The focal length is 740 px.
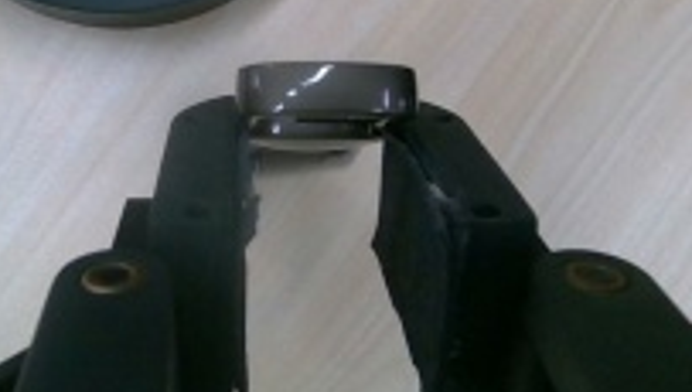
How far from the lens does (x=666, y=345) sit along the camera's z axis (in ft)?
0.222

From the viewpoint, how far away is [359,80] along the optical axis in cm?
10.2

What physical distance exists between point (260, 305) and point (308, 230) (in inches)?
1.14

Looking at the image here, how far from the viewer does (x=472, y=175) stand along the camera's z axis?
0.290 ft

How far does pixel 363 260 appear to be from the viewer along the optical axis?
0.823ft

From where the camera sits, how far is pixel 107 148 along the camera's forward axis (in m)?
0.234

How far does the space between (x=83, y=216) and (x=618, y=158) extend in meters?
0.180

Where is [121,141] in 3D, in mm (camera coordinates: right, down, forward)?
(-74, -18, 234)

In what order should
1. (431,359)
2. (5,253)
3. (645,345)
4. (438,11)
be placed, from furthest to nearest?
(438,11) → (5,253) → (431,359) → (645,345)

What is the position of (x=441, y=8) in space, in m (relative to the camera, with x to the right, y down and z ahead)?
(0.032, -0.064, 0.251)

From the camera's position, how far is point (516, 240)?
3.15 inches

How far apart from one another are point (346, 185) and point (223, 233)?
0.564 feet

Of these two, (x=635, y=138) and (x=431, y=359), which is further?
(x=635, y=138)

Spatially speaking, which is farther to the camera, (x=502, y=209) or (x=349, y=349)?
(x=349, y=349)

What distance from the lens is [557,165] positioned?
0.261 metres

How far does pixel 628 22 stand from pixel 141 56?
16.6cm

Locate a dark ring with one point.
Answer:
[328,93]

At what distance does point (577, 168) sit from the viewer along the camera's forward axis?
0.263 m
